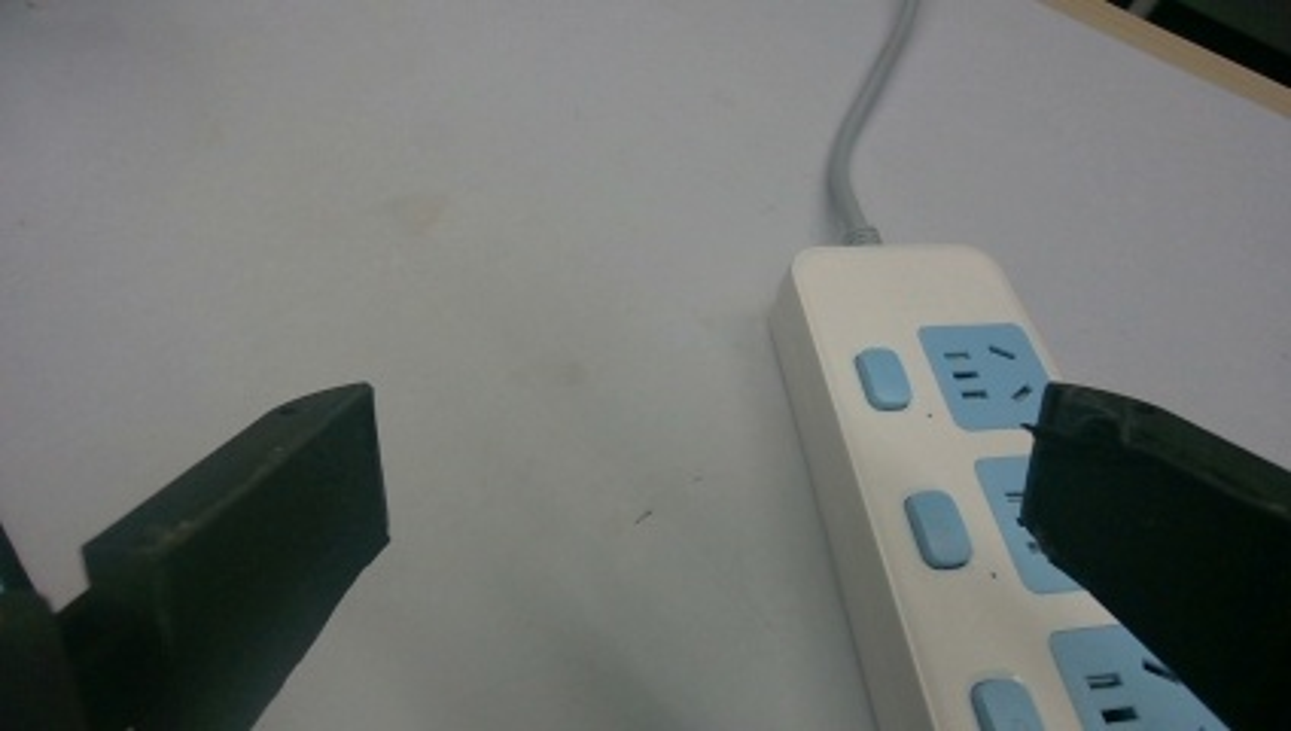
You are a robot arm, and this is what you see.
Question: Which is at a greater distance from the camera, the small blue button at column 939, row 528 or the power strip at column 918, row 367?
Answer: The power strip sits farther back.

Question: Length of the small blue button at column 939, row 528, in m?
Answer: Best guess, 0.019 meters.

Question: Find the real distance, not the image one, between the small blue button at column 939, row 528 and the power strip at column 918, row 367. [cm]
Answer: Around 4.7 centimeters.

